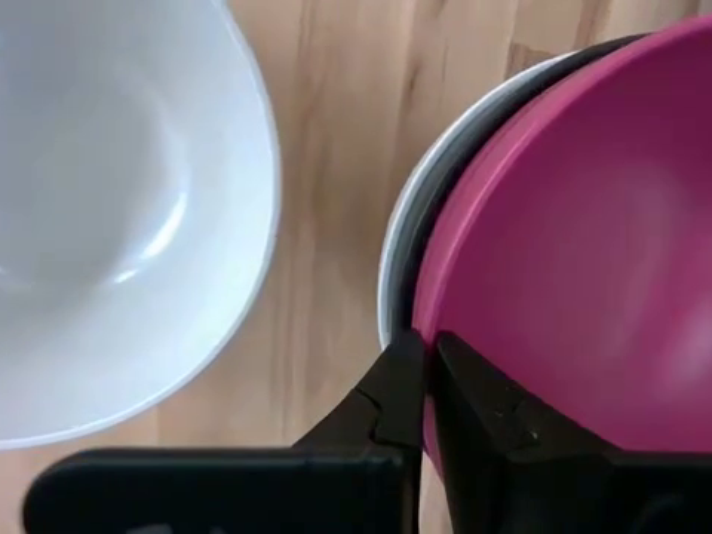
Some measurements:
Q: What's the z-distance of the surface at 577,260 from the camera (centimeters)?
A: The surface at 577,260 sits about 14.7 centimeters away.
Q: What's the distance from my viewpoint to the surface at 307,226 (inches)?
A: Somewhere near 8.2 inches.
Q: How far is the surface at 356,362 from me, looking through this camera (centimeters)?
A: Its depth is about 22.7 centimeters.
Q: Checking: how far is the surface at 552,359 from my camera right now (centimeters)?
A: 15.3 centimeters from the camera.
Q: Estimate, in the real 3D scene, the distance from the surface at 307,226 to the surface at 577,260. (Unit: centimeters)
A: The distance is about 11.0 centimeters.
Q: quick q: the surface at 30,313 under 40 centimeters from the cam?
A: Yes
